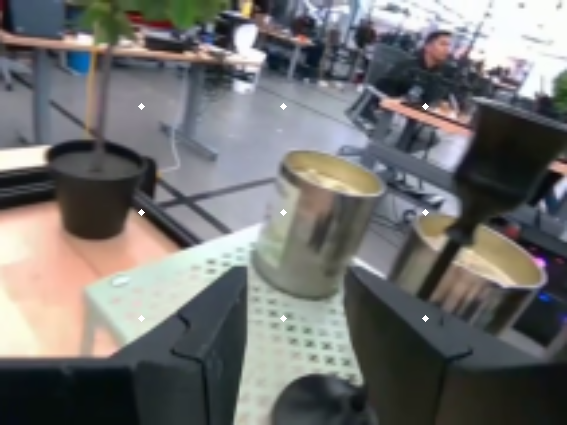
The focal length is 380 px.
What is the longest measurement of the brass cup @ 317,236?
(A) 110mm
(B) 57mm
A
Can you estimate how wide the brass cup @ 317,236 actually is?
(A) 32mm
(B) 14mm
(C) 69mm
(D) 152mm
C
